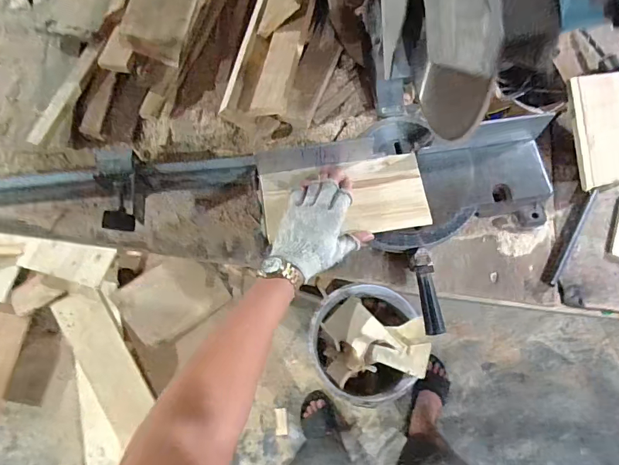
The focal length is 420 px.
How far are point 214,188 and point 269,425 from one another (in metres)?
0.900

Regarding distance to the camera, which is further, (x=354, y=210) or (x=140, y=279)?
(x=140, y=279)

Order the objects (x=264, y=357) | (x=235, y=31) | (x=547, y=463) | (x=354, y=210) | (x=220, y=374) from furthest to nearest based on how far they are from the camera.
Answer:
(x=547, y=463) > (x=235, y=31) > (x=354, y=210) > (x=264, y=357) > (x=220, y=374)

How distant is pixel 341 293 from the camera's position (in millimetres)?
1134

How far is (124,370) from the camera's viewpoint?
1.306 metres

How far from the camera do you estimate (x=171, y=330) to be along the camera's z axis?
1.338 m

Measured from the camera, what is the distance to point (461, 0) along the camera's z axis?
0.319 m

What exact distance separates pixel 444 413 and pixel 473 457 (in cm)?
14.9

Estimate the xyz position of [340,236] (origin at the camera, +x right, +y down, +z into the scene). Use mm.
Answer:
(45, 5, 599)

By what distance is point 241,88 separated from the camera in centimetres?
61.4

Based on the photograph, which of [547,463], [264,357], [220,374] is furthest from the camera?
[547,463]

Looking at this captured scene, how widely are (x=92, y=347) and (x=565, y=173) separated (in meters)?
1.320

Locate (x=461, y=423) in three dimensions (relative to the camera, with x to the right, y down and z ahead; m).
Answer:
(0.467, 0.586, 1.251)

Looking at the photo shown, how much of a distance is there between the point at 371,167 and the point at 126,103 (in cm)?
42.0

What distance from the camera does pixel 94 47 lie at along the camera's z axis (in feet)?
2.265

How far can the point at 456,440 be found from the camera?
1232 millimetres

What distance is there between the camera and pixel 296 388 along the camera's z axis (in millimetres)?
1313

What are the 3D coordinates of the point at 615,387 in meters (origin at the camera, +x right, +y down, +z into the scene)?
(0.968, 0.488, 1.260)

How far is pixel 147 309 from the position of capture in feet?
4.323

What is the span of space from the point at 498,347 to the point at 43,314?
1.431 m

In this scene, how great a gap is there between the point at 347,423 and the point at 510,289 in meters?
0.821

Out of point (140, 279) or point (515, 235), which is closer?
point (515, 235)

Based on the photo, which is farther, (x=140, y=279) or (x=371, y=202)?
(x=140, y=279)
